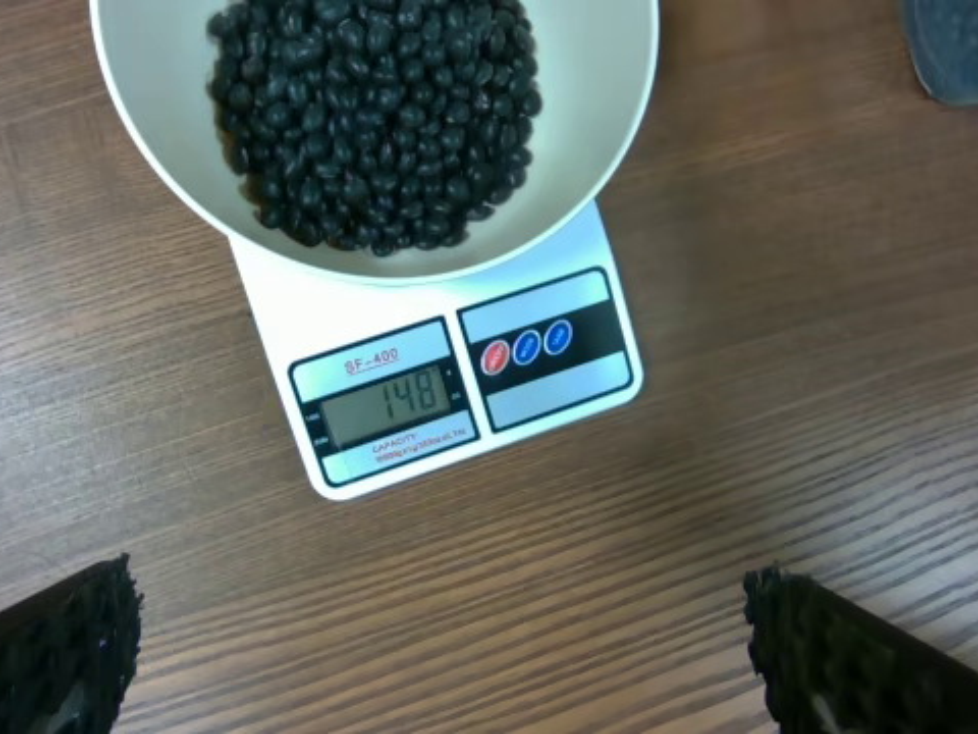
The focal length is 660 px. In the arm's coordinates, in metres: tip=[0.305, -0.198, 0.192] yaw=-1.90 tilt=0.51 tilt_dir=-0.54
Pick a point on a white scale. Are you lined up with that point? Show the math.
White scale: at (428, 374)
Going straight down, the gripper lands at: (407, 464)
Error right in the picture ≈ 0.009 m
Error up in the picture ≈ 0.039 m
Picture right, in the arm's axes = (cos(yaw), sin(yaw)) = (cos(-1.90), sin(-1.90)) = (-0.323, -0.946)
Picture up, in the arm's axes = (-sin(yaw), cos(yaw)) = (0.946, -0.323)
Move = error right × picture right + error up × picture up = 0.009 × (-0.323, -0.946) + 0.039 × (0.946, -0.323) = (0.034, -0.021) m
Goal = tip + move = (0.305, -0.198) + (0.034, -0.021) = (0.339, -0.219) m
Length of the move = √(0.034² + (-0.021)²) = 0.040 m
Lined up (within 0.02 m)? 0.040 ≥ 0.02, so no
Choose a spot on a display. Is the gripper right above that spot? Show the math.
Display: at (379, 408)
Going straight down, the gripper lands at: (407, 464)
Error right in the picture ≈ -0.012 m
Error up in the picture ≈ 0.025 m
Picture right, in the arm's axes = (cos(yaw), sin(yaw)) = (cos(-1.90), sin(-1.90)) = (-0.323, -0.946)
Picture up, in the arm's axes = (-sin(yaw), cos(yaw)) = (0.946, -0.323)
Move = error right × picture right + error up × picture up = -0.012 × (-0.323, -0.946) + 0.025 × (0.946, -0.323) = (0.028, 0.003) m
Goal = tip + move = (0.305, -0.198) + (0.028, 0.003) = (0.333, -0.195) m
Length of the move = √(0.028² + 0.003²) = 0.028 m
Lined up (within 0.02 m)? 0.028 ≥ 0.02, so no
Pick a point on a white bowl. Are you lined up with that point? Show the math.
White bowl: at (595, 33)
Going straight down, the gripper lands at: (407, 464)
Error right in the picture ≈ 0.063 m
Error up in the picture ≈ 0.159 m
Picture right, in the arm's axes = (cos(yaw), sin(yaw)) = (cos(-1.90), sin(-1.90)) = (-0.323, -0.946)
Picture up, in the arm's axes = (-sin(yaw), cos(yaw)) = (0.946, -0.323)
Move = error right × picture right + error up × picture up = 0.063 × (-0.323, -0.946) + 0.159 × (0.946, -0.323) = (0.130, -0.111) m
Goal = tip + move = (0.305, -0.198) + (0.130, -0.111) = (0.435, -0.309) m
Length of the move = √(0.130² + (-0.111)²) = 0.171 m
Lined up (within 0.02 m)? 0.171 ≥ 0.02, so no
